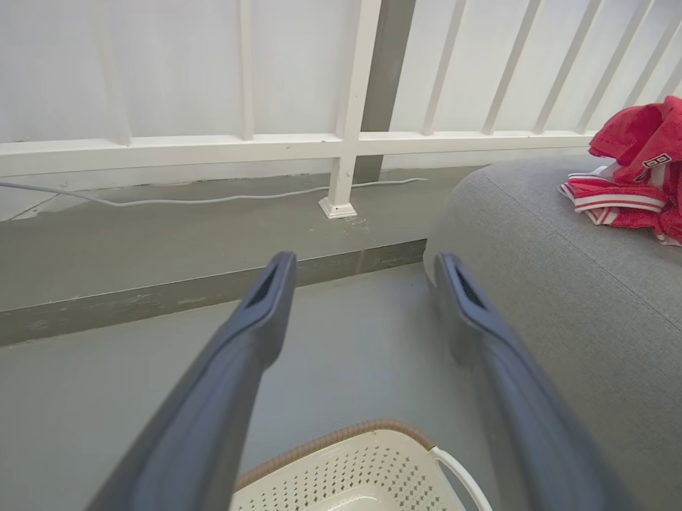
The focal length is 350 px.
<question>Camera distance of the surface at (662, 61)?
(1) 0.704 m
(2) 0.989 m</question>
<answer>(2)</answer>
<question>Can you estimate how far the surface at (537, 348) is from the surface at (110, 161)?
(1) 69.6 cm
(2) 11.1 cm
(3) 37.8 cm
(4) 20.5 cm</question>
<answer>(1)</answer>
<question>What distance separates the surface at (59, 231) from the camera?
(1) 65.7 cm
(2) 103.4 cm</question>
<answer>(1)</answer>
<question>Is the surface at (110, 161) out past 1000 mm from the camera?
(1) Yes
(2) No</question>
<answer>(2)</answer>
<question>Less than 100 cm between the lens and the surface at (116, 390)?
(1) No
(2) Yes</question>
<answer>(2)</answer>
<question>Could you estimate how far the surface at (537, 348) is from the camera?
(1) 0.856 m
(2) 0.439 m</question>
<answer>(2)</answer>
